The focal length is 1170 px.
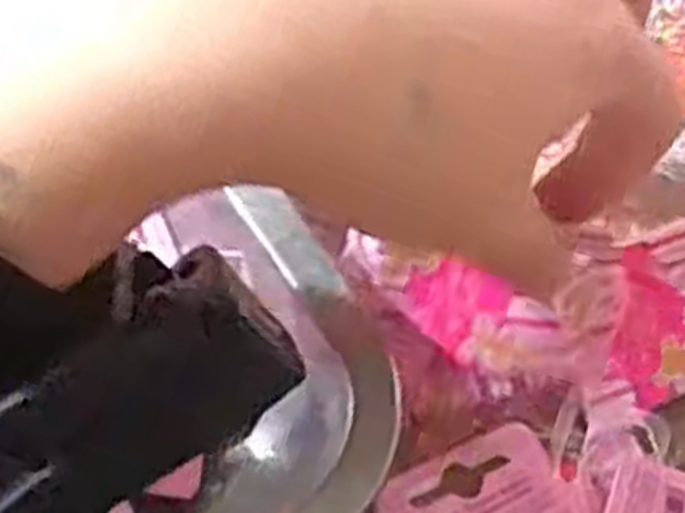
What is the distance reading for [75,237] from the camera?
19.9cm

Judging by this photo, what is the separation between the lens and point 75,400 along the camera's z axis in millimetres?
221

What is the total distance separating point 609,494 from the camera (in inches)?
12.14

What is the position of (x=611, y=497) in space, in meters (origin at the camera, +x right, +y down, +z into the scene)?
(0.070, 0.062, 0.308)

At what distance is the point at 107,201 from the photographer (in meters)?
0.196

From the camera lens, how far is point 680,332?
318 mm

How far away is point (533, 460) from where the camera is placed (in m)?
0.313

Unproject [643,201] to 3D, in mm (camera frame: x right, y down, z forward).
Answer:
(92, -17, 357)

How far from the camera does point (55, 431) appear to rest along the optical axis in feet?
0.727

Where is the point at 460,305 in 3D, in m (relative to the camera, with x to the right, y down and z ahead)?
(0.030, 0.012, 0.303)

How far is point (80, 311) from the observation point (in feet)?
0.705

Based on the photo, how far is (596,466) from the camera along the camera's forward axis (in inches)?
12.26
